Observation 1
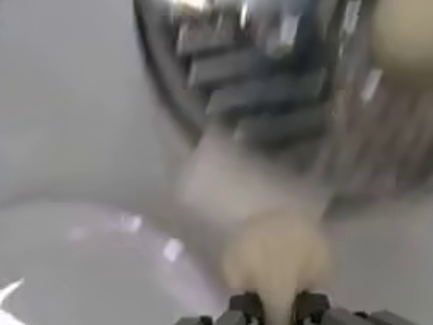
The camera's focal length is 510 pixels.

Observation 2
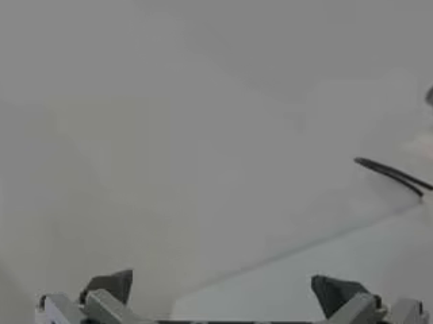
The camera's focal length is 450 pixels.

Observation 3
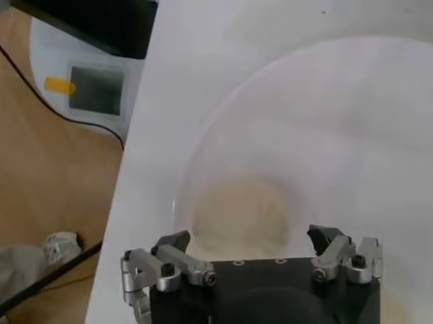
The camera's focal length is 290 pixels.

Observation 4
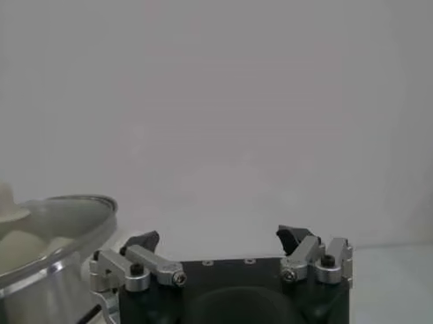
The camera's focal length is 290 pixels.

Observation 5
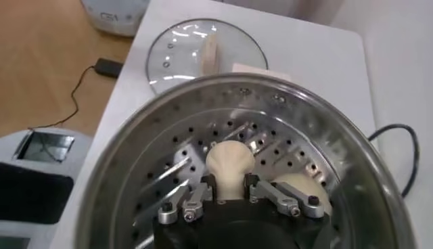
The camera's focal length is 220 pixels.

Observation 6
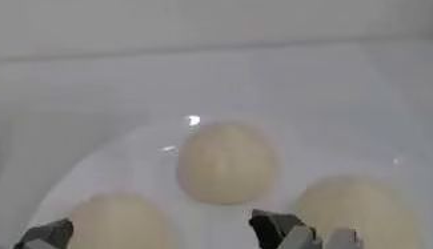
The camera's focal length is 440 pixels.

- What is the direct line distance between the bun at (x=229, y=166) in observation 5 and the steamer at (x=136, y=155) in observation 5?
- They're about 10.3 cm apart.
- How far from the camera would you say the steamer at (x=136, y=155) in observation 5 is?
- I'd estimate 24.6 cm.
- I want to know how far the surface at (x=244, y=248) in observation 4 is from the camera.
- Somewhere near 64.6 cm.
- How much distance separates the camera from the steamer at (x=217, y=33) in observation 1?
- 36.3 cm or so.
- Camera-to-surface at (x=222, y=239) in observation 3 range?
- Estimated at 23.9 cm.
